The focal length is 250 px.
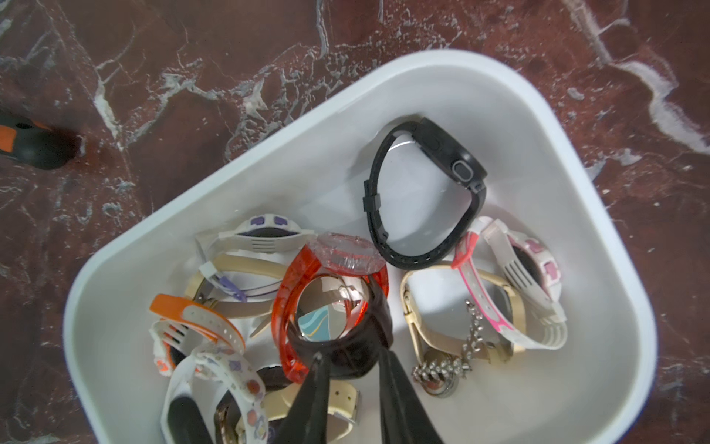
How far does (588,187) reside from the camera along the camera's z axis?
91 mm

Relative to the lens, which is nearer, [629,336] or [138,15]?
[629,336]

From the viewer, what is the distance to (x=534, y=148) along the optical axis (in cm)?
10.0

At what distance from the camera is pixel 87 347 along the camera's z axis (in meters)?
0.128

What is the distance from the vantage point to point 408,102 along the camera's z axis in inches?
4.71

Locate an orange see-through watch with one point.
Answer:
(283,326)

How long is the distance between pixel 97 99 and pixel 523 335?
1.038 ft

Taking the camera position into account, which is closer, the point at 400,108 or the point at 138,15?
the point at 400,108

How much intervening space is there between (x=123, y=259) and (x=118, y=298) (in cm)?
2.9

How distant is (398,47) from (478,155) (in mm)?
86

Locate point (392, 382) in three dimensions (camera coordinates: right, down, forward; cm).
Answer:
(1.2, 4.6, 7.5)

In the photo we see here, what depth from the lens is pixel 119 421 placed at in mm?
130

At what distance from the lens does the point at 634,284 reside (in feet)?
0.297

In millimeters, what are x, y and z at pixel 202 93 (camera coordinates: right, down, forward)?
(-109, -86, 179)

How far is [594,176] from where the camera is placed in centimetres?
15.0

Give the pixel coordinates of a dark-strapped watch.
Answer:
(357, 342)

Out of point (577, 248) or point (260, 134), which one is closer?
point (577, 248)

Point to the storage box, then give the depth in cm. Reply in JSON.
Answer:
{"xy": [269, 165], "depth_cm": 11.7}

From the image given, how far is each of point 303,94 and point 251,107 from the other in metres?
0.038

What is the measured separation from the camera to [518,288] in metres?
0.134
